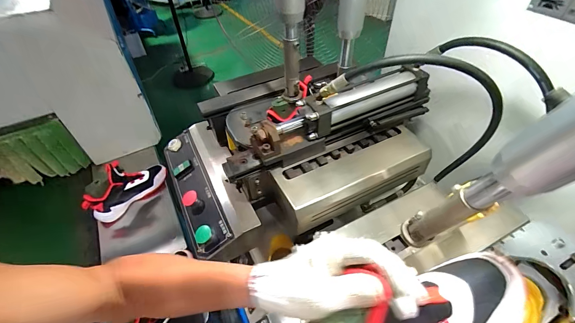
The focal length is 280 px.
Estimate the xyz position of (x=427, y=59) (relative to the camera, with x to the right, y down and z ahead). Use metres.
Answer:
(0.243, -0.177, 0.491)

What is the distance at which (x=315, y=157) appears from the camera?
0.654 m

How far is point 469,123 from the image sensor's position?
78.3cm

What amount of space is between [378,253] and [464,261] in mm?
152

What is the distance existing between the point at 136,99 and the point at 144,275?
0.883 m

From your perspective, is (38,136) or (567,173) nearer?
(567,173)

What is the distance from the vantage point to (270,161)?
59.6cm

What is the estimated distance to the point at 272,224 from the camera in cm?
86.4

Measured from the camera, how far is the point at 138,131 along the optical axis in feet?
3.718

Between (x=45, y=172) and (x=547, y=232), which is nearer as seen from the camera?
(x=547, y=232)

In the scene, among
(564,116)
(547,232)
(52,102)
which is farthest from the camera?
(52,102)

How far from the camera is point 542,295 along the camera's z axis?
53.0 cm

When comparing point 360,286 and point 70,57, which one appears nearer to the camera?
point 360,286

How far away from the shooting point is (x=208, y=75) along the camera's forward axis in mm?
2728

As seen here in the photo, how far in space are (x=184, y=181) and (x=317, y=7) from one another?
75.5cm

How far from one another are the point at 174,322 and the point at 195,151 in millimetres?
445

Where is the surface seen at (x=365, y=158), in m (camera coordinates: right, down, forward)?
(0.176, -0.006, 0.639)

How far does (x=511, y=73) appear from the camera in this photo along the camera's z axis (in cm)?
57.2

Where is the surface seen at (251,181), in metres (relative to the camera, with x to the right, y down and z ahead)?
(-0.079, 0.044, 0.625)

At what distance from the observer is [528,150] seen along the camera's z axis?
259mm

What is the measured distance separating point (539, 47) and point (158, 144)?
1.308m

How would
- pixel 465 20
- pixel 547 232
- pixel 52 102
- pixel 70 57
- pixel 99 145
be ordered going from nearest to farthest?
pixel 547 232 < pixel 465 20 < pixel 70 57 < pixel 52 102 < pixel 99 145

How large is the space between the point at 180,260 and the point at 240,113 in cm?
43.6
